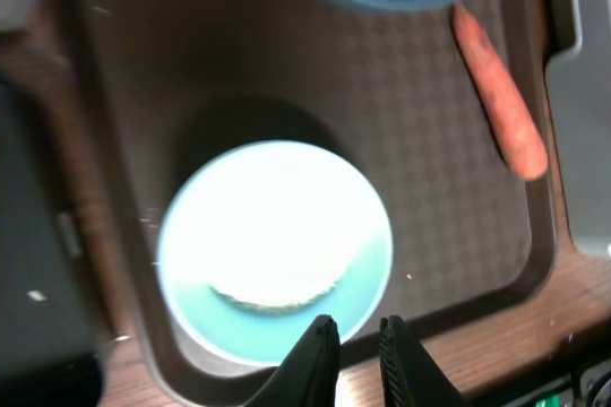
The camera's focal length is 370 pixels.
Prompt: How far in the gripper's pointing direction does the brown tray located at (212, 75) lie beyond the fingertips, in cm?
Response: about 16.0cm

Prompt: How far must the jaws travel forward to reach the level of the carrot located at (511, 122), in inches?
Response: about 7.4in

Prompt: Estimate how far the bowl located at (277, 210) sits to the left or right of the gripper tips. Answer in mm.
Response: left by 47mm

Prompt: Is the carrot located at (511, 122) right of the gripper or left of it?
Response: right

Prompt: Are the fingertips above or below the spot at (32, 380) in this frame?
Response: above

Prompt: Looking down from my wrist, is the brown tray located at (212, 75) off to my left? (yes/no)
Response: yes

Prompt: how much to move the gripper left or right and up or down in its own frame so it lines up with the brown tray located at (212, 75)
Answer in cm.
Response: left by 8.5cm, up by 4.5cm

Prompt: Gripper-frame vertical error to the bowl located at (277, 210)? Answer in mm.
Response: down by 31mm

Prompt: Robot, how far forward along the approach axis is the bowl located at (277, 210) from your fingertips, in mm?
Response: about 131mm

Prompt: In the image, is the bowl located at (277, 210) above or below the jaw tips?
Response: above

